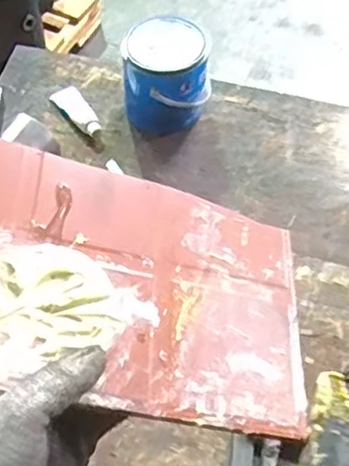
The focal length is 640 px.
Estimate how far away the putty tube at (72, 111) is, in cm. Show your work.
Opposite edges: (59, 90), (100, 130)
Real size ~ 11.3 cm
Size in the image = sqrt((100 - 59)**2 + (130 - 90)**2) = 57 px
Distance from the camera = focal length * real size / size in the image = 640 * 11.3 / 57 = 126.9 cm
